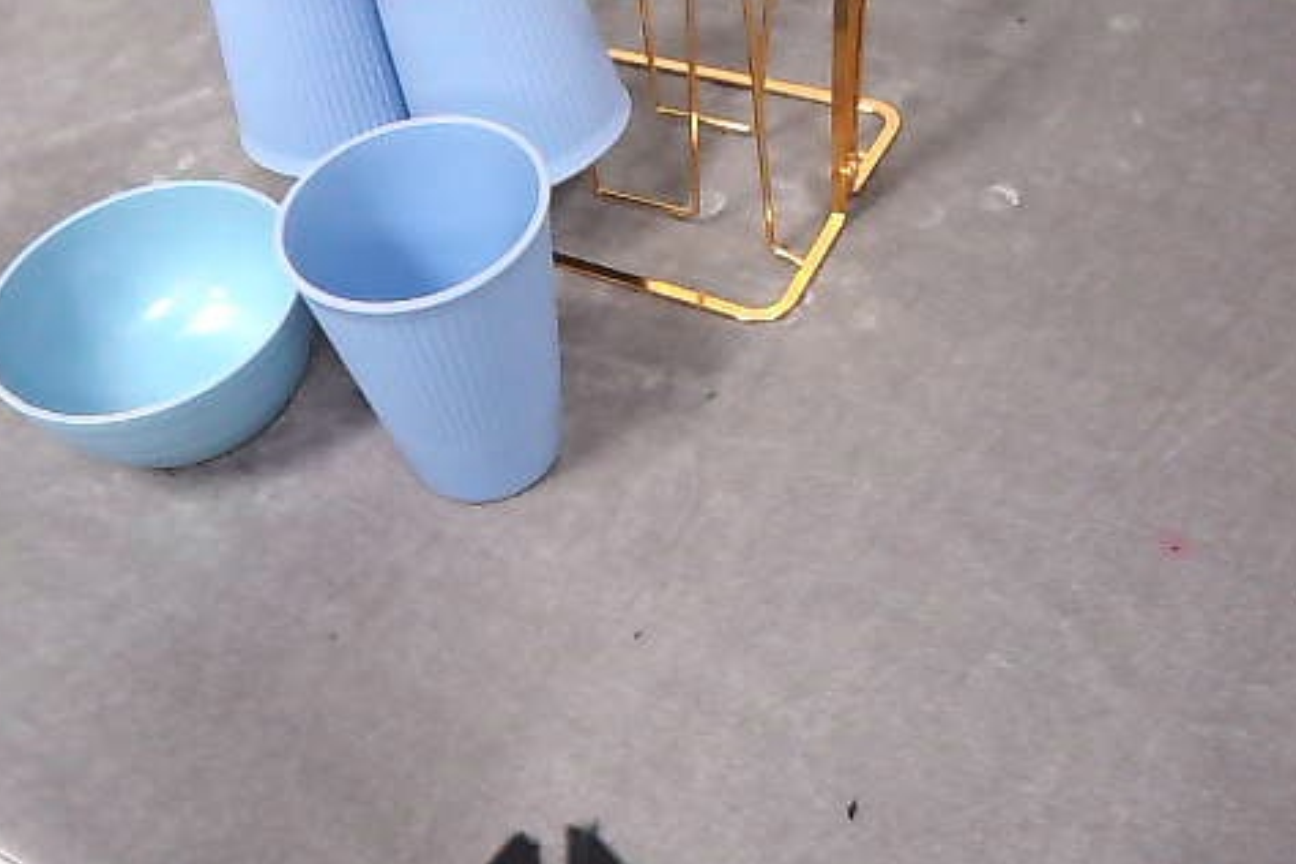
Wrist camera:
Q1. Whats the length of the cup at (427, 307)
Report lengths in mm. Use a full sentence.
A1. The span of the cup at (427, 307) along its longest direction is 120 mm.

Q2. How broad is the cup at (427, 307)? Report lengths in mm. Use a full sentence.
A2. The physical width of the cup at (427, 307) comes out to 70 mm.

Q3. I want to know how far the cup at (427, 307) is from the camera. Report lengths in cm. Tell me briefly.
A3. The cup at (427, 307) sits 33.6 cm from the camera.

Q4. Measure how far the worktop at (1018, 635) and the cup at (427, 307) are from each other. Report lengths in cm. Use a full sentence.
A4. As the crow flies, the worktop at (1018, 635) to the cup at (427, 307) is 19.9 cm.

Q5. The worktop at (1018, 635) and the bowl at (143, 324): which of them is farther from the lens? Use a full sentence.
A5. Between the worktop at (1018, 635) and the bowl at (143, 324), the object deeper in the scene is the bowl.

